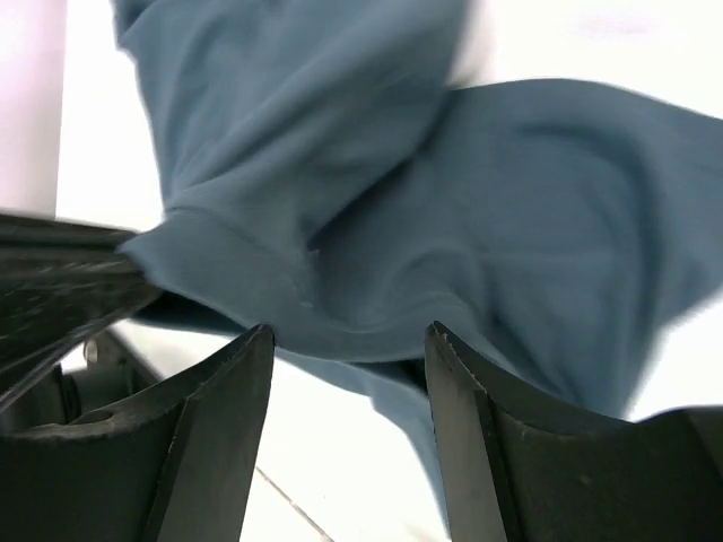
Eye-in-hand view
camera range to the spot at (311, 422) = 34.5 cm
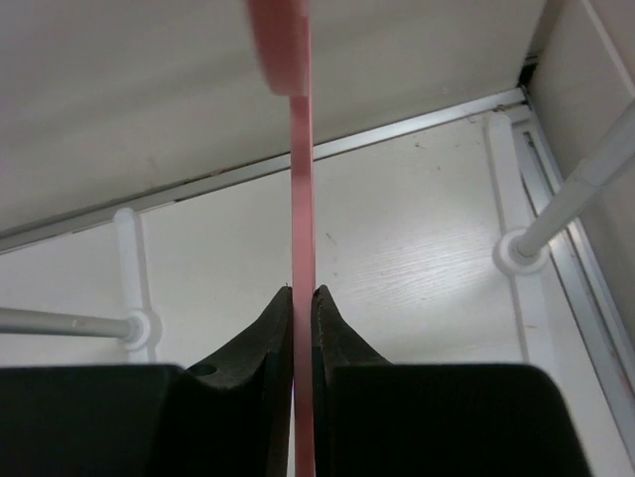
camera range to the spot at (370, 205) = 54.3 cm
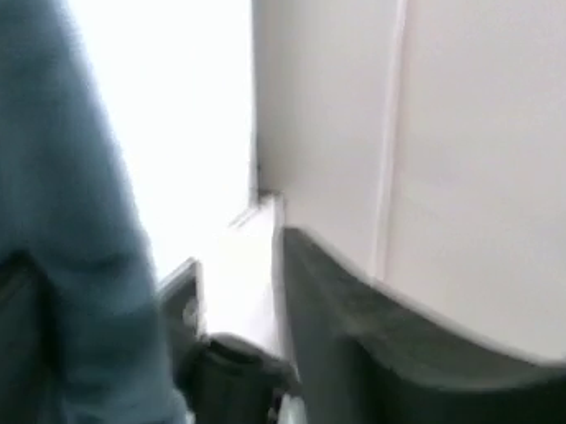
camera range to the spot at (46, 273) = 12.2 cm
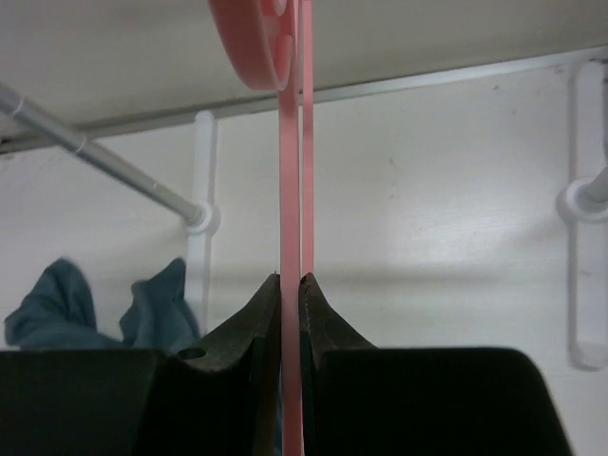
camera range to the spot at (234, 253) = 56.8 cm
